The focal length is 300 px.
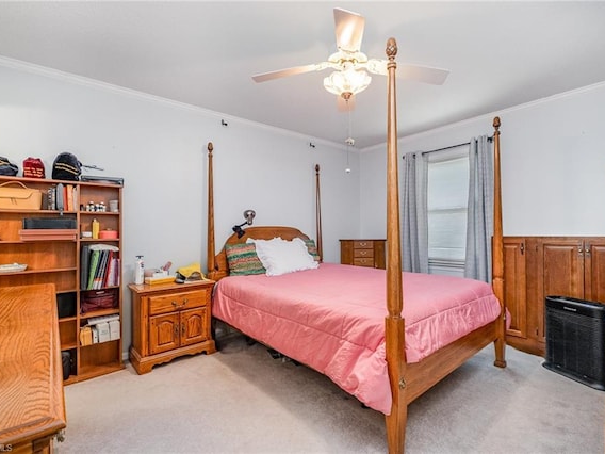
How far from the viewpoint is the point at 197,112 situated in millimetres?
3335

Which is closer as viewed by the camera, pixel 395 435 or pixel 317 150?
pixel 395 435

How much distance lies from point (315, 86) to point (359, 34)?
1.19m

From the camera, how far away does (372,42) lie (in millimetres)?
2106

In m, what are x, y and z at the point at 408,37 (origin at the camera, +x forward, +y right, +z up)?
(2.06, 0.73, 1.30)

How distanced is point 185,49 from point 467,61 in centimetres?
215

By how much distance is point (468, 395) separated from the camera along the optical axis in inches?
85.1

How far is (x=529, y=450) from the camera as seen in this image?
5.35 ft

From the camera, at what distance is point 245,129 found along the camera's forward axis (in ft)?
12.2

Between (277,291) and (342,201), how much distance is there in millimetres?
2686

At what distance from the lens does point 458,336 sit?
6.49ft

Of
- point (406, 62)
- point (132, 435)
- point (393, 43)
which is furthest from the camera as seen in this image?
point (406, 62)

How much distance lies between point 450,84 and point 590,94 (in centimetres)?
136

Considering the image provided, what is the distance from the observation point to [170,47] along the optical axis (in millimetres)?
2196

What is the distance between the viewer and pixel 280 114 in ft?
11.4

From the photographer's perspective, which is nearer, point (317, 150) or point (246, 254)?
point (246, 254)

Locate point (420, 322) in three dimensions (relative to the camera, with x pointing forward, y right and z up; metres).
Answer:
(1.75, 0.69, -0.56)

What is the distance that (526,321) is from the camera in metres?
2.92

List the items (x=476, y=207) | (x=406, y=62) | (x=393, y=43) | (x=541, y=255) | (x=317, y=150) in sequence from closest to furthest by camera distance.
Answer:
1. (x=393, y=43)
2. (x=406, y=62)
3. (x=541, y=255)
4. (x=476, y=207)
5. (x=317, y=150)

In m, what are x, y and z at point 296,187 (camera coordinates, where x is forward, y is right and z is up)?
(4.21, -0.08, 0.56)

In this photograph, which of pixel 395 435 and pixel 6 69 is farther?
pixel 6 69

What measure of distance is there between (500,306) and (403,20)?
2290 millimetres

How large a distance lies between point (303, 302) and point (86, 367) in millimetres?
2033
